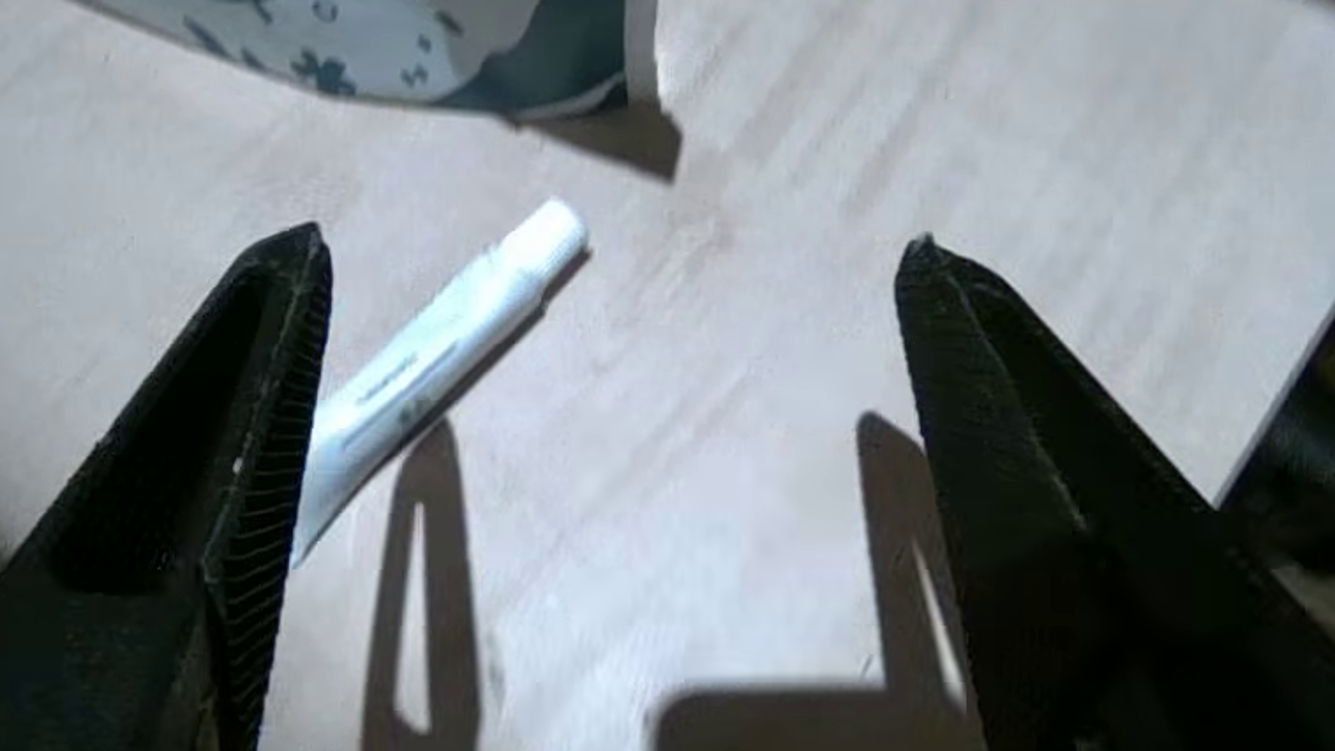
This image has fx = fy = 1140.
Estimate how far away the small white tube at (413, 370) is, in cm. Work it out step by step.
Real span: about 1.3 cm
Edge pixels: (385, 344), (447, 402)
Span in pixels = sqrt((447 - 385)^2 + (402 - 344)^2) = 85 px
Depth = focal length * real span / span in pixels = 1140 * 1.3 / 85 = 17.4 cm
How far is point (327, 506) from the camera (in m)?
0.176
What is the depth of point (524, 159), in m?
0.198
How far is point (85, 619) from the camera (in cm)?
7.0
